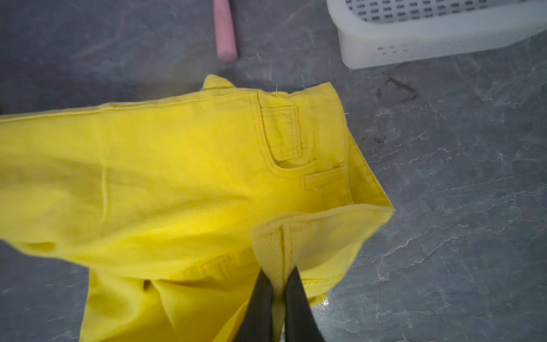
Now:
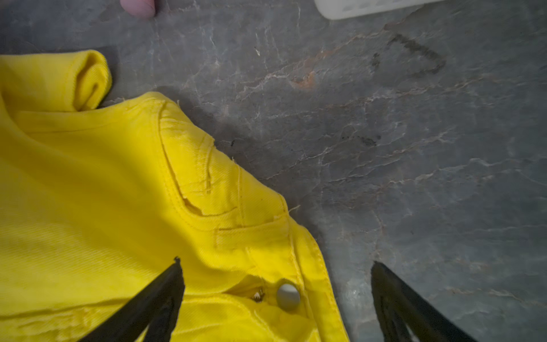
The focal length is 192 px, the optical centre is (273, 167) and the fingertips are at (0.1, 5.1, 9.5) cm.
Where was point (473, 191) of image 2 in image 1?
[441, 166]
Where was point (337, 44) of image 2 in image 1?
[354, 82]
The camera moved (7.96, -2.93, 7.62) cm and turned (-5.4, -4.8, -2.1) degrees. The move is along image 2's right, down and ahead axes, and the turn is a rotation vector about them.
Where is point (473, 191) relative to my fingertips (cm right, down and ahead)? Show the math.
Same point in image 1: (441, 166)
Lens distortion: small
With the camera's turn undone = (441, 166) rotated by (5.4, 4.8, 2.1) degrees = (473, 154)
Parallax in y = 154 − 191 = -37 px
Pixels from centre = 154 − 167 = -13 px
Depth = (focal length × move down − pixels from centre × move ahead) / parallax = (192 × (-2.93) − (-13) × 7.62) / (-37) = (-562.56 − (-99.06)) / (-37) = -463.5 / (-37) = 12.5 cm
Right of the camera ≈ 13.1 cm
Down from the camera ≈ 1.4 cm
Offset = (right, down, depth) − fingertips = (13.1, 1.4, 12.5) − (0.1, 5.1, 9.5) = (13.0, -3.7, 3.0) cm
Between the fingers? no
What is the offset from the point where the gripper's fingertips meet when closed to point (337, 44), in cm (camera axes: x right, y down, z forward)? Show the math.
Same point in image 1: (354, 82)
Lens distortion: small
With the camera's turn undone = (354, 82) rotated by (5.4, 4.8, 2.1) degrees = (382, 59)
Parallax in x = 382 − 337 = 45 px
Pixels from centre = 382 − 273 = 109 px
Depth = (focal length × move right − pixels from centre × move ahead) / parallax = (192 × 7.96 − 109 × 7.62) / 45 = (1528.32 − 830.58) / 45 = 697.74 / 45 = 15.5 cm
Right of the camera ≈ 5.2 cm
Down from the camera ≈ -9.3 cm
Offset = (right, down, depth) − fingertips = (5.2, -9.3, 15.5) − (0.1, 5.1, 9.5) = (5.1, -14.4, 6.0) cm
Between the fingers? no
